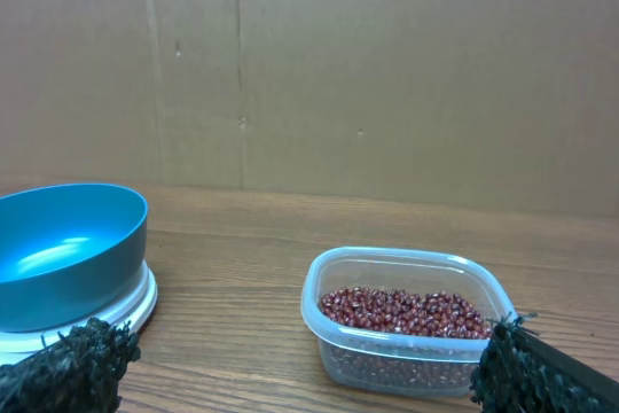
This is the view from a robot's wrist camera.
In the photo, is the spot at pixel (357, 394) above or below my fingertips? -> Below
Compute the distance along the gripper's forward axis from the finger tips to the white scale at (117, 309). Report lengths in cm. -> 17.3 centimeters
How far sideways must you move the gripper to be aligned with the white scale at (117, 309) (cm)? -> 16.1 centimeters left
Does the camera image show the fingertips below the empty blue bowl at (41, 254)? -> Yes
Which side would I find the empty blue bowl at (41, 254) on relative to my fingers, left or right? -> Left
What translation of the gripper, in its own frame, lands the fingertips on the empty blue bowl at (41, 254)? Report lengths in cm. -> 27.0 centimeters left / 12.8 centimeters down / 24.3 centimeters forward
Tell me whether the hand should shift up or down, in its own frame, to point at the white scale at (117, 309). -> Down
